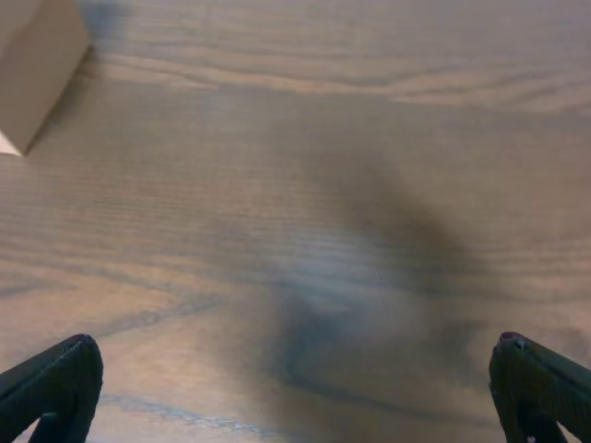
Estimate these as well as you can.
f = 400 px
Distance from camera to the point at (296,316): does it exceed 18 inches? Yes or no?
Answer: No.
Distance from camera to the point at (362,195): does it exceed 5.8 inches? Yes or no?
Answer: Yes.
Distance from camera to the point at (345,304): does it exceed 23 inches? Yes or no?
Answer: No.
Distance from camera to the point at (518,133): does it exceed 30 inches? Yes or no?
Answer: No.
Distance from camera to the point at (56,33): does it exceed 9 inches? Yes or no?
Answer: Yes.
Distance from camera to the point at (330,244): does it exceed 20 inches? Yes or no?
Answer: No.
